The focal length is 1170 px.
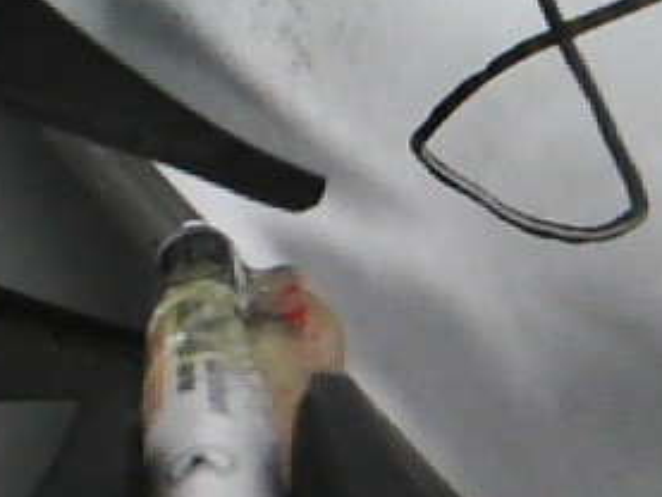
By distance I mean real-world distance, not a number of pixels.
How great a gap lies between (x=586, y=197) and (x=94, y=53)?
9.1cm

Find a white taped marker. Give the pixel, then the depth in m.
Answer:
(209,419), 0.116 m

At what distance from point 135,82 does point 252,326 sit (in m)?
0.04

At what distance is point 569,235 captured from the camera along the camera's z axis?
0.21 metres

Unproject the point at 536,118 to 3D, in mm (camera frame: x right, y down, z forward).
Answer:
(36, -23, 211)

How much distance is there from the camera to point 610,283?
8.36 inches

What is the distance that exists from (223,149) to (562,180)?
68 millimetres

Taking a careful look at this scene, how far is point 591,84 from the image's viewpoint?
20.3cm

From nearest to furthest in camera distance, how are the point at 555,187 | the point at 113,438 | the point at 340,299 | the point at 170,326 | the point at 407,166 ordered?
the point at 113,438 → the point at 170,326 → the point at 555,187 → the point at 407,166 → the point at 340,299

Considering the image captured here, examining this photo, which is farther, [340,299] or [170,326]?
[340,299]

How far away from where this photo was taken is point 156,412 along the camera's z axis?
12.0 cm

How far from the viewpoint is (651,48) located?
19.4 centimetres

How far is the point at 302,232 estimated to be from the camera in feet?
0.85

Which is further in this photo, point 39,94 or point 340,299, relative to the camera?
point 340,299

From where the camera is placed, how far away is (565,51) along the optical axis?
0.20 meters

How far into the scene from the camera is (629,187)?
204mm

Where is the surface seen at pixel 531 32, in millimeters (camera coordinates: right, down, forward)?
(35, -38, 206)

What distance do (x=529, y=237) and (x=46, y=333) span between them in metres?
0.09
